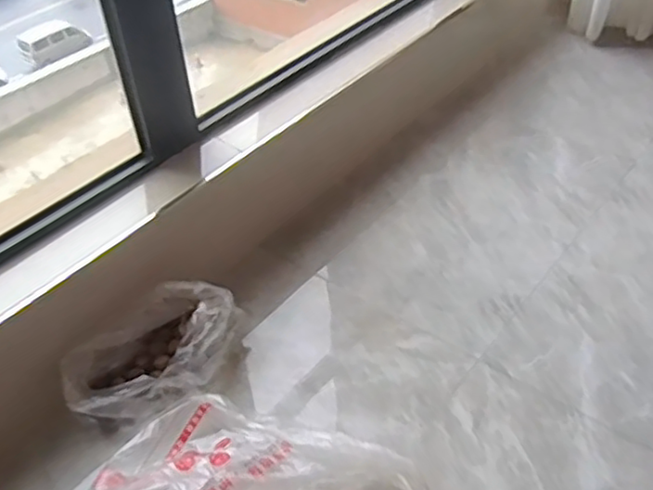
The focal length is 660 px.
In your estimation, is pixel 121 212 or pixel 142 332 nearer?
pixel 142 332

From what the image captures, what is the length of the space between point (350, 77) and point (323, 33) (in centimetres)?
32.6

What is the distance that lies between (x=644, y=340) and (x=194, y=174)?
0.997 m

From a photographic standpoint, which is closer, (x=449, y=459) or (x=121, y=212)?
(x=449, y=459)

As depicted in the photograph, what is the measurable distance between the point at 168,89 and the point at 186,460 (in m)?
0.736

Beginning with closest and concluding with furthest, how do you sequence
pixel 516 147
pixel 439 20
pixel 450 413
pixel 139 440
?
pixel 139 440, pixel 450 413, pixel 516 147, pixel 439 20

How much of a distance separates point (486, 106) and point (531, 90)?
171 millimetres

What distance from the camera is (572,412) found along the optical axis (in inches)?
47.30

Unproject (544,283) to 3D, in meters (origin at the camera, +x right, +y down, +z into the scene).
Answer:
(0.470, 0.083, 1.452)

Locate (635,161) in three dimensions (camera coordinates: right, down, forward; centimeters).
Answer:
(82.7, -22.5, 181.8)

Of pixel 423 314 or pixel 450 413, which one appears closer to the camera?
pixel 450 413

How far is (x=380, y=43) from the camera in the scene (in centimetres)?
195.1

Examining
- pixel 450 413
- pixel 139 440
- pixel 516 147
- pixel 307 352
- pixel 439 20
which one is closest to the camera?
pixel 139 440

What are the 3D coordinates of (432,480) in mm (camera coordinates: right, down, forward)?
(175, 389, 1104)

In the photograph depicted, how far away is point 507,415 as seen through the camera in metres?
1.198

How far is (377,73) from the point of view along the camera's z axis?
207.4 centimetres

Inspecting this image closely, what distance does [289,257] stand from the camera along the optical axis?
1.553 metres

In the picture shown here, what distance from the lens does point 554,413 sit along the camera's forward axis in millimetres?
1200

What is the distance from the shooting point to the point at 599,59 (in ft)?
7.484

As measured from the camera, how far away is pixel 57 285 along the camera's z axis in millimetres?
1360

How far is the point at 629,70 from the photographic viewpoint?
7.247ft

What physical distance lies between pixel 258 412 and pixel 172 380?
17.4 cm

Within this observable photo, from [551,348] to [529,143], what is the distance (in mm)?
788
